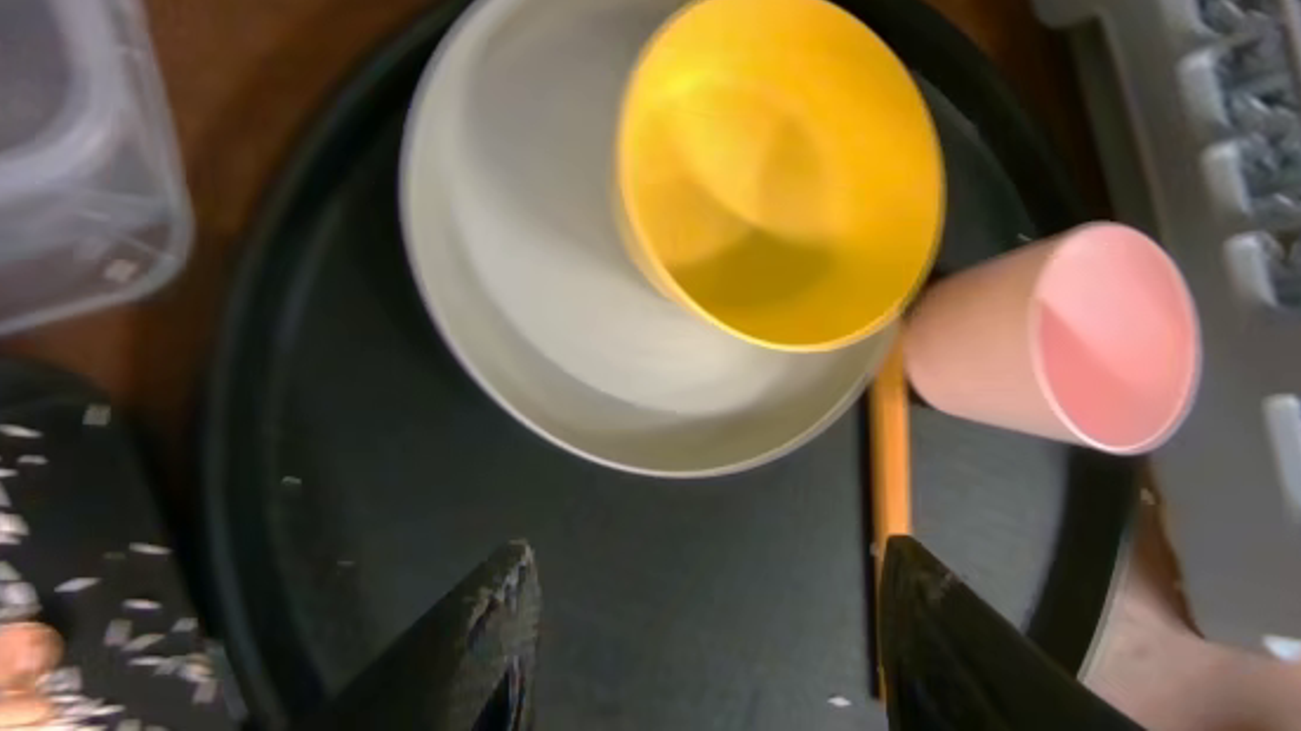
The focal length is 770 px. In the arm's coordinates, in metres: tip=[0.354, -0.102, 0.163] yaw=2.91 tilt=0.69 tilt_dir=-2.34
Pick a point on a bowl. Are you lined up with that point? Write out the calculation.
Bowl: pixel (778, 142)
Spot straight below the gripper: (505, 468)
Offset right in the image ≈ 0.098 m
Offset up in the image ≈ 0.124 m
Image right, in the arm's axes = (cos(yaw), sin(yaw)) = (cos(2.91), sin(2.91)) = (-0.973, 0.230)
Image up, in the arm's axes = (-sin(yaw), cos(yaw)) = (-0.230, -0.973)
Move = offset right * image right + offset up * image up = 0.098 * (-0.973, 0.230) + 0.124 * (-0.230, -0.973) = (-0.124, -0.098) m
New position = tip + move = (0.354, -0.102) + (-0.124, -0.098) = (0.230, -0.200) m
Distance to move = sqrt((-0.124)^2 + (-0.098)^2) = 0.158 m
Lined up (within 0.02 m)? 0.158 >= 0.02, so no
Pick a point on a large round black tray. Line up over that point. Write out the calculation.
Large round black tray: pixel (375, 475)
Spot straight below the gripper: (505, 468)
Offset right in the image ≈ -0.040 m
Offset up in the image ≈ -0.001 m
Image right, in the arm's axes = (cos(yaw), sin(yaw)) = (cos(2.91), sin(2.91)) = (-0.973, 0.230)
Image up, in the arm's axes = (-sin(yaw), cos(yaw)) = (-0.230, -0.973)
Move = offset right * image right + offset up * image up = -0.040 * (-0.973, 0.230) + (-0.001) * (-0.230, -0.973) = (0.039, -0.008) m
New position = tip + move = (0.354, -0.102) + (0.039, -0.008) = (0.393, -0.110) m
Distance to move = sqrt(0.039^2 + (-0.008)^2) = 0.040 m
Lined up to begin with (within 0.02 m)? 0.040 >= 0.02, so no
